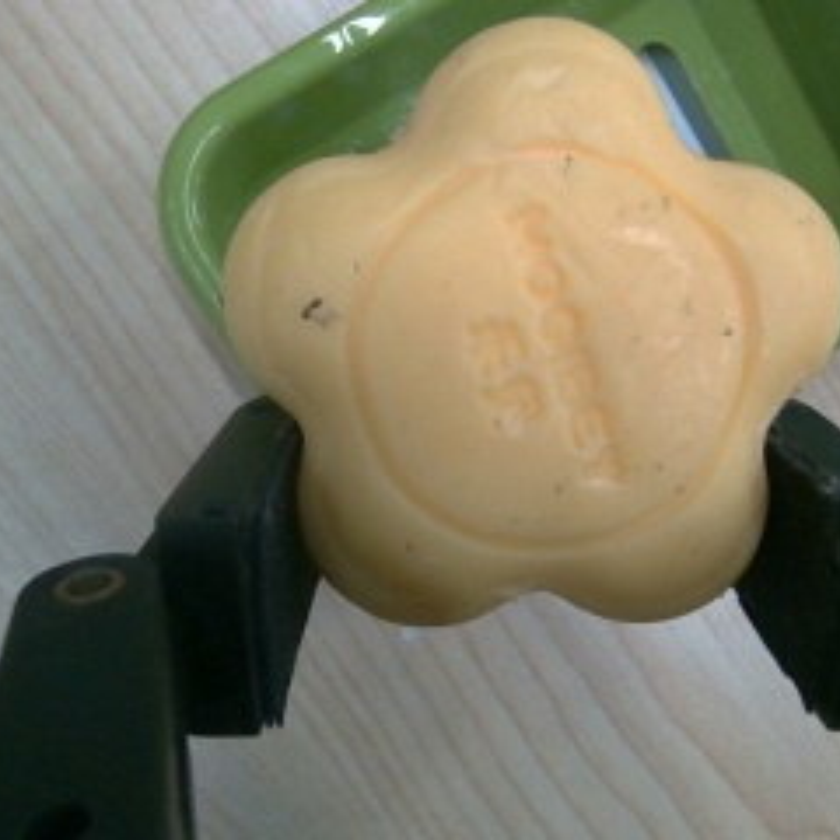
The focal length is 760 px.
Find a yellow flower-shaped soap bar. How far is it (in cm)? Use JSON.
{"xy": [533, 295], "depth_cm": 6.6}
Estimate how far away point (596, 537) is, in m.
0.071
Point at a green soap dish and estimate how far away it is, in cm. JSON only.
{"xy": [792, 75], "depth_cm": 13.6}
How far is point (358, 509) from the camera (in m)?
0.073
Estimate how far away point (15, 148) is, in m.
0.146
